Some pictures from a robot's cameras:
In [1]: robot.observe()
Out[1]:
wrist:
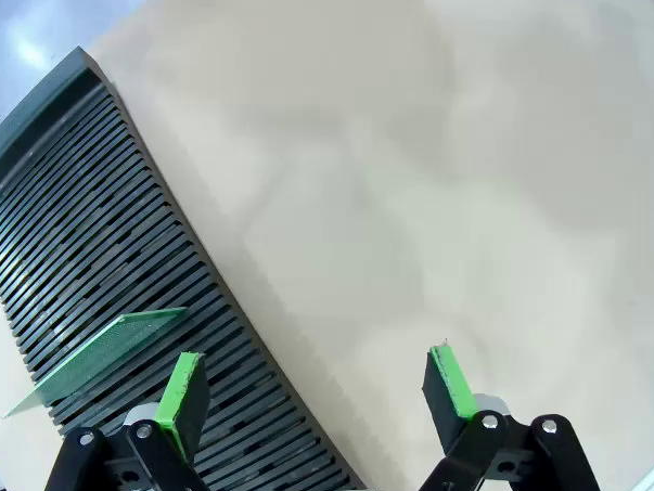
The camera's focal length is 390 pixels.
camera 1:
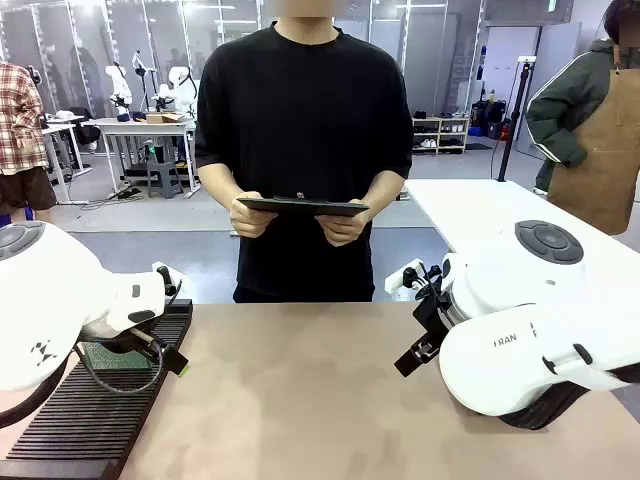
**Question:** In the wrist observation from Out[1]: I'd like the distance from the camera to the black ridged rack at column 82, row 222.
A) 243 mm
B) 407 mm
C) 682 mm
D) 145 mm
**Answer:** A

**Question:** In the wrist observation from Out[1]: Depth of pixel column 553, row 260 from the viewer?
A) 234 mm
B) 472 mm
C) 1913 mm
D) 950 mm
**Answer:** A

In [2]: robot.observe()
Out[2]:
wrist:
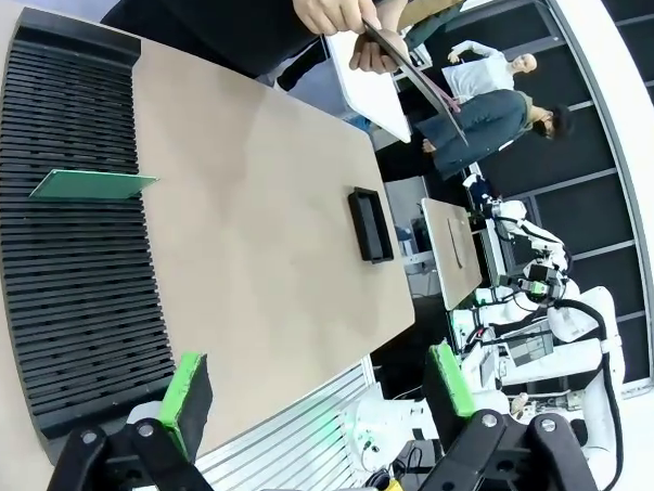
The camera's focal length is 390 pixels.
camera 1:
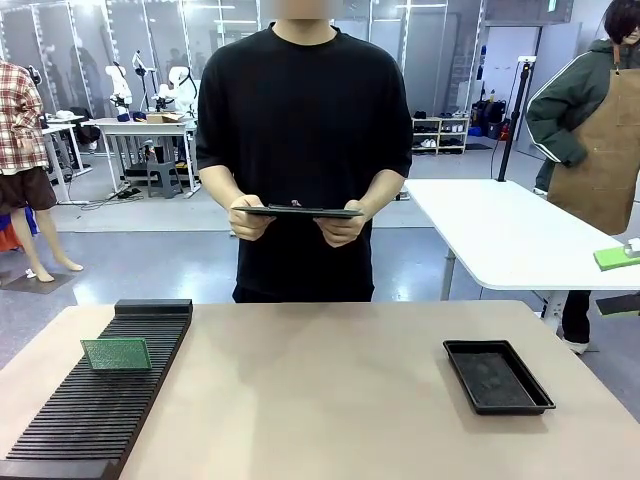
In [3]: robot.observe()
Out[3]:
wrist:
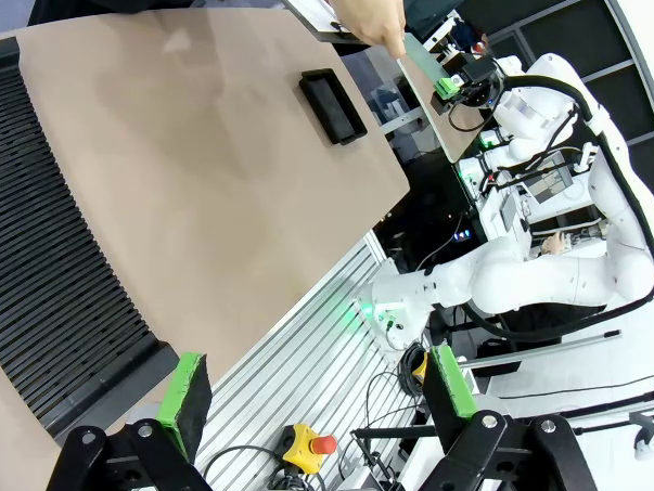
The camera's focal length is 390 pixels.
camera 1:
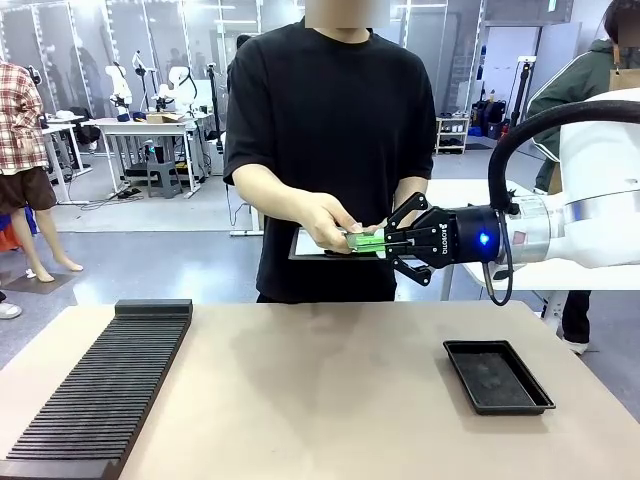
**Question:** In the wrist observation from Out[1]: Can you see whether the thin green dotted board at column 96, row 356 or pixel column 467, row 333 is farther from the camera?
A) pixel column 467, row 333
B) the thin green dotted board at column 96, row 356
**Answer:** A

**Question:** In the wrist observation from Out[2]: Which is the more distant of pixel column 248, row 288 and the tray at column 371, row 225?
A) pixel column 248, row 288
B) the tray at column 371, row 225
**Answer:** B

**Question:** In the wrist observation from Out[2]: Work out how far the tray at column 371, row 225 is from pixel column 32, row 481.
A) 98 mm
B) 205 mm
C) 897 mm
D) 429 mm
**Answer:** C

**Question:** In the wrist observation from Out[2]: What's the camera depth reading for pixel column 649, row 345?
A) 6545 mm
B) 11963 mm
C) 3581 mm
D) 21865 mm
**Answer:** C

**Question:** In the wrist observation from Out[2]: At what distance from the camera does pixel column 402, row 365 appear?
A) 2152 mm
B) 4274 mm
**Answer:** A

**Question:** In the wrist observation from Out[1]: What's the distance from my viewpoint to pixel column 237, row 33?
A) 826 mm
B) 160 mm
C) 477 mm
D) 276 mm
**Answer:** D

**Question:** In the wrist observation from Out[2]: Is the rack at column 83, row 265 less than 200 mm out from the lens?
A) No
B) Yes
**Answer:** A

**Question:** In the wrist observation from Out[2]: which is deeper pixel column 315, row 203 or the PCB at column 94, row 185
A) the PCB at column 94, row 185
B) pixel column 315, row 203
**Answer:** B

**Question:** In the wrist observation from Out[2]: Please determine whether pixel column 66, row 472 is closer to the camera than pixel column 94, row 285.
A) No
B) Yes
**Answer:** B

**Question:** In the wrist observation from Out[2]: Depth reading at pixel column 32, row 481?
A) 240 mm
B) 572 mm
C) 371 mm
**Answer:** A

